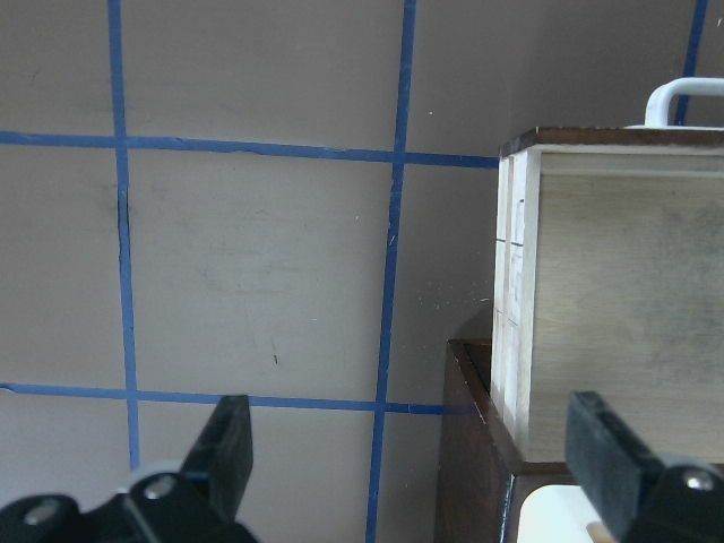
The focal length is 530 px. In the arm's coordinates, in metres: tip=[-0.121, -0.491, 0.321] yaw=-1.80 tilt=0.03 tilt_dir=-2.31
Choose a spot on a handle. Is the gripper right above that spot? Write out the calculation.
Handle: pixel (687, 85)
Spot straight below the gripper: (381, 234)
Offset right in the picture ≈ 0.180 m
Offset up in the picture ≈ 0.109 m
Picture right, in the arm's axes = (cos(yaw), sin(yaw)) = (cos(-1.80), sin(-1.80)) = (-0.227, -0.974)
Picture up, in the arm's axes = (-sin(yaw), cos(yaw)) = (0.974, -0.227)
Move = offset right × picture right + offset up × picture up = 0.180 × (-0.227, -0.974) + 0.109 × (0.974, -0.227) = (0.065, -0.200) m
Target = tip + move = (-0.121, -0.491) + (0.065, -0.200) = (-0.056, -0.691) m
Length of the move = √(0.065² + (-0.200)²) = 0.210 m
Lined up (within 0.02 m)? 0.210 ≥ 0.02, so no
